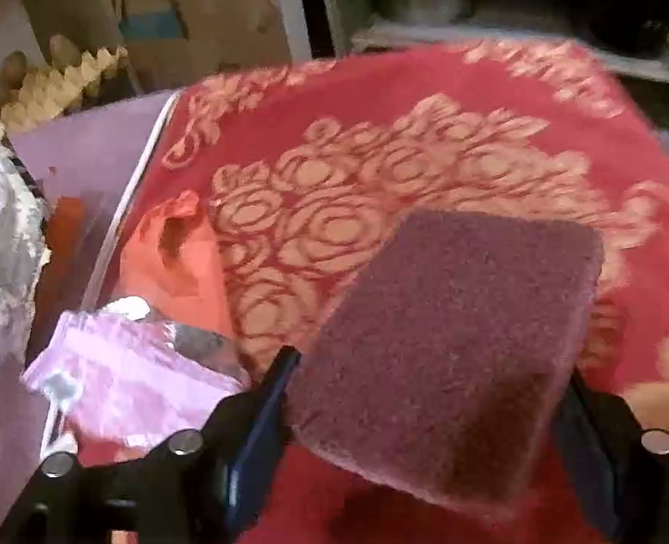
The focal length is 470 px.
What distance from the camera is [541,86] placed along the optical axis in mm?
278

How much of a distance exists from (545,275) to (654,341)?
90mm

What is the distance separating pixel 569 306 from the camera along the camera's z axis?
0.103 meters

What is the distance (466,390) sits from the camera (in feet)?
0.308

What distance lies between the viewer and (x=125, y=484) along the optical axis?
75 millimetres

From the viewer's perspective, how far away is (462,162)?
24.7cm

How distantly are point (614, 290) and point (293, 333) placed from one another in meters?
0.140

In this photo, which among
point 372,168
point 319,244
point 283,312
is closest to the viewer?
point 283,312

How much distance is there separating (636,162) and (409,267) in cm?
18.4

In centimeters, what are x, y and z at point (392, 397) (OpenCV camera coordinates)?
(1.2, 2.6, 9.6)

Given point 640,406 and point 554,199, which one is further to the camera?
point 554,199

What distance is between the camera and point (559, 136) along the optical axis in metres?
0.242

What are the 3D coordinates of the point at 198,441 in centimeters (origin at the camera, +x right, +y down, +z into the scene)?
(-2.6, 3.1, 8.0)

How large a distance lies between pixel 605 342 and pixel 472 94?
0.194 meters

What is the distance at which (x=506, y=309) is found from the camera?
0.106 metres

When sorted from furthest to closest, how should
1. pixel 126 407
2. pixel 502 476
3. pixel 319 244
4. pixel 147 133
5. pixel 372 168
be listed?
pixel 147 133, pixel 372 168, pixel 319 244, pixel 126 407, pixel 502 476

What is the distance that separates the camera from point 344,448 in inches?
3.57

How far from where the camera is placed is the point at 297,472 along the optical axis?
16.2cm

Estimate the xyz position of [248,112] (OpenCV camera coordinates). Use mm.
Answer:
(-64, -111, 317)

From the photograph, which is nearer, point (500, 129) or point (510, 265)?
point (510, 265)

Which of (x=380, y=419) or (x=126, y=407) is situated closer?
(x=380, y=419)

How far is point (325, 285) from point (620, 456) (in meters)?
0.158

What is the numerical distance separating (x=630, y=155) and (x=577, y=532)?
20.5cm
